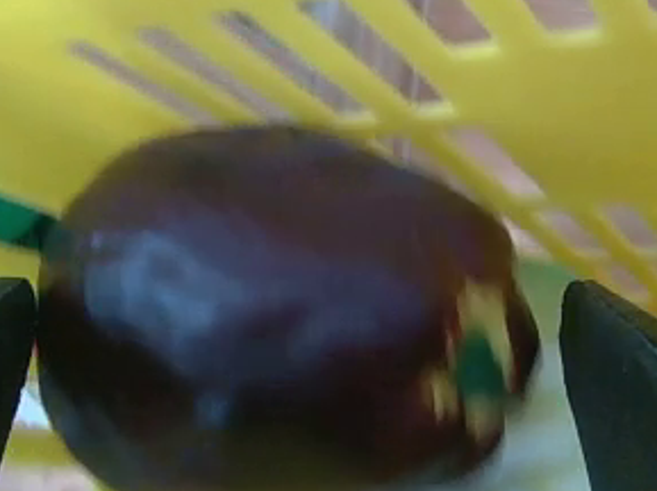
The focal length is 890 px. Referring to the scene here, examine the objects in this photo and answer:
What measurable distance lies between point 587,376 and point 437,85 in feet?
0.17

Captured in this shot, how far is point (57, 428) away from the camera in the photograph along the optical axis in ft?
0.48

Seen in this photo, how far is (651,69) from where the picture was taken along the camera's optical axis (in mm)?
126

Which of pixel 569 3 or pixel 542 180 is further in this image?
pixel 542 180

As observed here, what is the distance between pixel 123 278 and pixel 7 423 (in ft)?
0.10

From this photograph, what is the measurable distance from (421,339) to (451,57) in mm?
41

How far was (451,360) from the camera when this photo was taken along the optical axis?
0.13m

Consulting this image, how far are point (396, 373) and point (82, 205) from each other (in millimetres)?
59

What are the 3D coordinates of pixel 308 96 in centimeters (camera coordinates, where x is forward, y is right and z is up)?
(14.9, -0.3, 2.5)

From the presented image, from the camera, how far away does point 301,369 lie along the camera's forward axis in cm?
12.4

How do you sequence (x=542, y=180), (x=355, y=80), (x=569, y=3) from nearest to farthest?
(x=569, y=3) < (x=355, y=80) < (x=542, y=180)

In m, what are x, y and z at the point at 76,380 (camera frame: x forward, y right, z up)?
(0.139, -0.039, -0.021)

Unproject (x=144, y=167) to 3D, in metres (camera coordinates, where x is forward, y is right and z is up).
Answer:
(0.141, -0.029, 0.013)

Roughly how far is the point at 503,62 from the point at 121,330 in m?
0.07

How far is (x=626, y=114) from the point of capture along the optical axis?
14.2cm

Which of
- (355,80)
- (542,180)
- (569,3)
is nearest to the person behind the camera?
(569,3)

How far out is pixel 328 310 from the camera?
0.407 feet

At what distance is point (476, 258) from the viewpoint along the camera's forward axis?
0.13 metres

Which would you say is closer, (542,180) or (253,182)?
(253,182)

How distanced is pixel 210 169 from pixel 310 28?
28 millimetres

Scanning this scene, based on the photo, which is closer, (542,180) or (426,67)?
(426,67)

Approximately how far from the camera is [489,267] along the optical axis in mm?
136

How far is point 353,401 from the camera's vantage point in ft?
0.41
